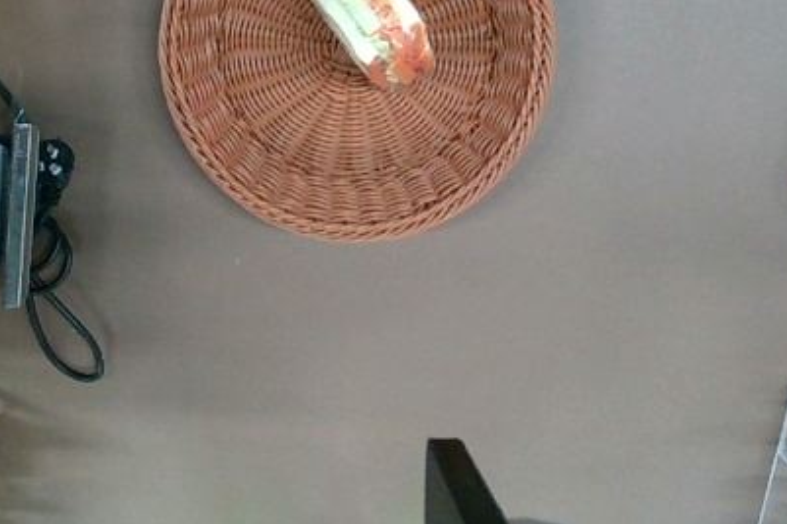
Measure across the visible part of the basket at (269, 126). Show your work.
True size ≈ 29.3 cm
Edge pixels: (159, 42), (554, 42)
Size in the image = 554 - 159 = 395 px
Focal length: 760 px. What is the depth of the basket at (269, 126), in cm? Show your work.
Depth = focal length * true size / size in the image = 760 * 29.3 / 395 = 56.4 cm
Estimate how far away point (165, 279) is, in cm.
68.4
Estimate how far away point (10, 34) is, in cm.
63.6
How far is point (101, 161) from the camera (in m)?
0.66
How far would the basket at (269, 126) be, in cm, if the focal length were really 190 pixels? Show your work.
Depth = focal length * true size / size in the image = 190 * 29.3 / 395 = 14.1 cm
